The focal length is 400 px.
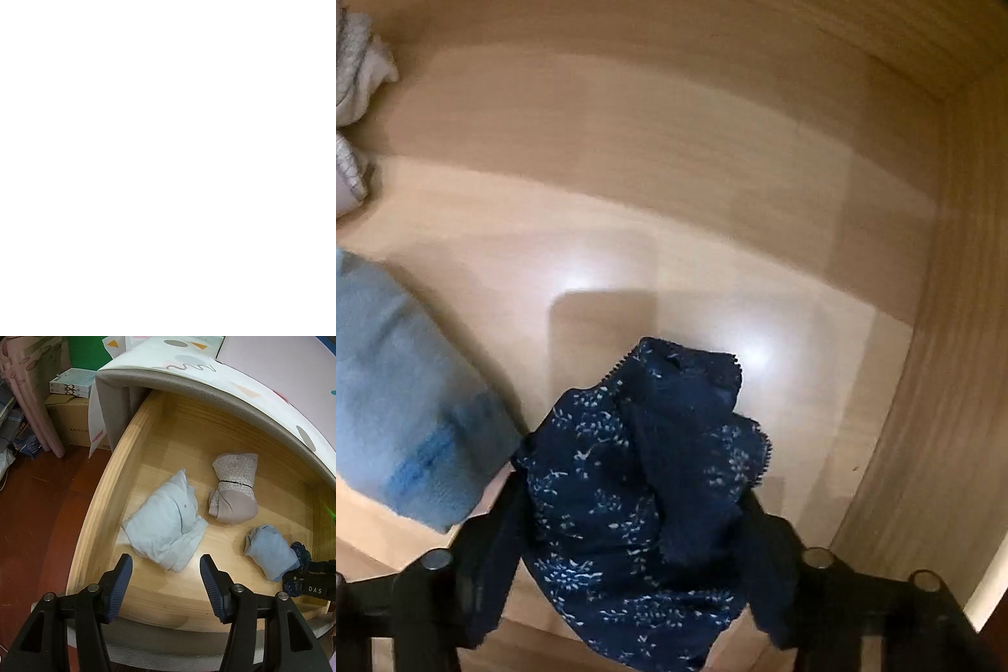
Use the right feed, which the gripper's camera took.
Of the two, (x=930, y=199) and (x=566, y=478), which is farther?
(x=930, y=199)

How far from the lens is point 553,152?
103 millimetres

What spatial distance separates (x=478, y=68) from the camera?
9.8cm

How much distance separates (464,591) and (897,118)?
18.2 centimetres

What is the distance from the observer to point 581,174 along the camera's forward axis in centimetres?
10.4

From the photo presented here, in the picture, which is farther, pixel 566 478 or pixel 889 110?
pixel 889 110

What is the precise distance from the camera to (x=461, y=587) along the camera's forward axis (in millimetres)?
54

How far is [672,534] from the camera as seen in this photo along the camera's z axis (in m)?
0.09

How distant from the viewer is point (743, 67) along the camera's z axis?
4.14 inches

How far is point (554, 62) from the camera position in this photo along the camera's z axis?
0.10 m

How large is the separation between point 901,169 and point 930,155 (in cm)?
1.9

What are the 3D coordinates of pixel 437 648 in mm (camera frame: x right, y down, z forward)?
(-33, 45, 37)

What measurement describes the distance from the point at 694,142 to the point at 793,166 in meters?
0.03

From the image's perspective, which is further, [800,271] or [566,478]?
[800,271]

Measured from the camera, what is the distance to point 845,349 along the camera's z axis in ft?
0.37

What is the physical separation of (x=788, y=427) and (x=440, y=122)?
145mm

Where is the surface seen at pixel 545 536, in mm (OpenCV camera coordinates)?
(-31, 50, 88)

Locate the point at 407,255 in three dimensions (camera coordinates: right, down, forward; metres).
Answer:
(-0.079, -0.027, 0.100)

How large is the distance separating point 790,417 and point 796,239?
0.05 metres

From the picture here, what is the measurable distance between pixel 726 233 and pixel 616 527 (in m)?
0.08

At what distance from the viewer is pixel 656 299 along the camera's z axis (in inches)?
4.26
